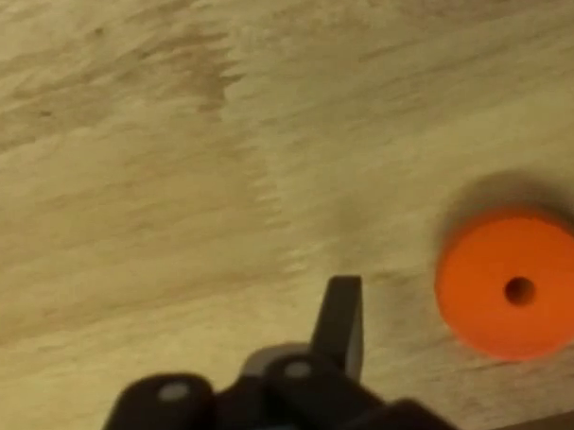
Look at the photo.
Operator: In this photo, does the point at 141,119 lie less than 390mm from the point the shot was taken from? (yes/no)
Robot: yes
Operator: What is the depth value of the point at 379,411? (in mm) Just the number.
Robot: 95
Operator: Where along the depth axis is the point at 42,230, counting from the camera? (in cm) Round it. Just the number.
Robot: 19
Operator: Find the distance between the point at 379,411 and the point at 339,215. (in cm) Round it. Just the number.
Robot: 8
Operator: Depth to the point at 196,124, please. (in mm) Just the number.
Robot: 170
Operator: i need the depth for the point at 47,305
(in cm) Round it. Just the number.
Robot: 19
